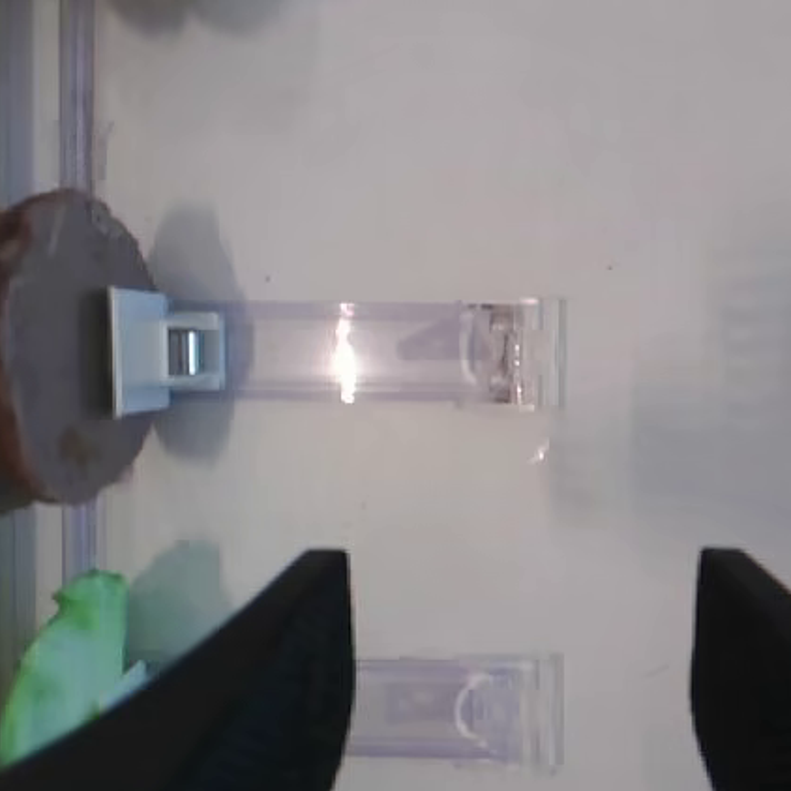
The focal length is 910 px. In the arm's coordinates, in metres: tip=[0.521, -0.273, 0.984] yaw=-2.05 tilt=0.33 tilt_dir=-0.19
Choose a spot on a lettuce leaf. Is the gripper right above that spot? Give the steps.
Lettuce leaf: pixel (70, 656)
Spot straight below the gripper: (572, 455)
Gap right in the picture: about -0.141 m
Gap up in the picture: about -0.053 m
Picture right, in the arm's axes = (cos(yaw), sin(yaw)) = (cos(-2.05), sin(-2.05)) = (-0.461, -0.887)
Picture up, in the arm's axes = (-sin(yaw), cos(yaw)) = (0.887, -0.461)
Move = gap right * picture right + gap up * picture up = -0.141 * (-0.461, -0.887) + (-0.053) * (0.887, -0.461) = (0.018, 0.149) m
Target = tip + move = (0.521, -0.273) + (0.018, 0.149) = (0.539, -0.124) m
Distance to move = sqrt(0.018^2 + 0.149^2) = 0.150 m
Lined up (within 0.02 m)? 0.150 >= 0.02, so no
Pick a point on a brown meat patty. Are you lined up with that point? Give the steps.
Brown meat patty: pixel (34, 347)
Spot straight below the gripper: (572, 455)
Gap right in the picture: about -0.141 m
Gap up in the picture: about 0.035 m
Picture right, in the arm's axes = (cos(yaw), sin(yaw)) = (cos(-2.05), sin(-2.05)) = (-0.461, -0.887)
Picture up, in the arm's axes = (-sin(yaw), cos(yaw)) = (0.887, -0.461)
Move = gap right * picture right + gap up * picture up = -0.141 * (-0.461, -0.887) + 0.035 * (0.887, -0.461) = (0.096, 0.109) m
Target = tip + move = (0.521, -0.273) + (0.096, 0.109) = (0.617, -0.164) m
Distance to move = sqrt(0.096^2 + 0.109^2) = 0.145 m
Lined up (within 0.02 m)? 0.145 >= 0.02, so no
